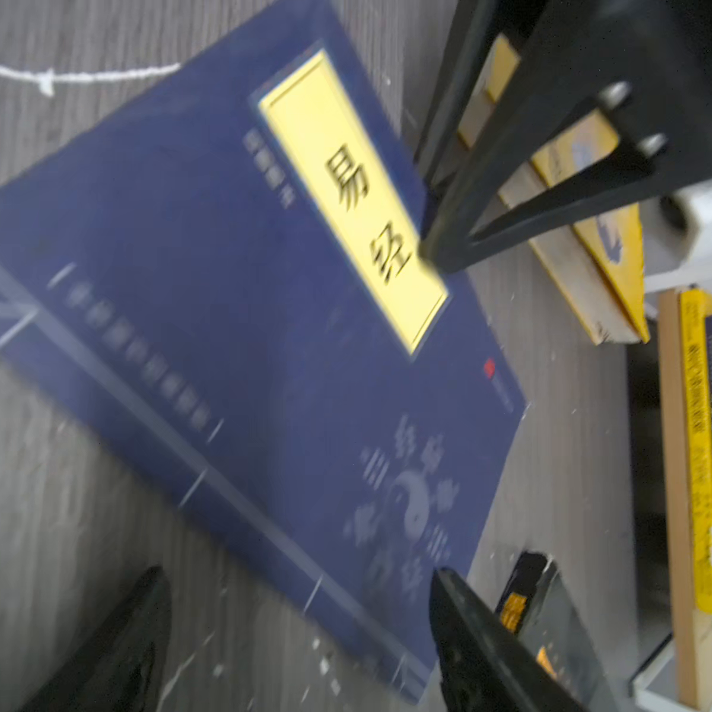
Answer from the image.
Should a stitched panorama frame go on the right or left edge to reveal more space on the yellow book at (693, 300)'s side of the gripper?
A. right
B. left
A
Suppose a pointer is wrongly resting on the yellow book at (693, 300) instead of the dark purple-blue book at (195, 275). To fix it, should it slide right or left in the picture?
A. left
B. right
A
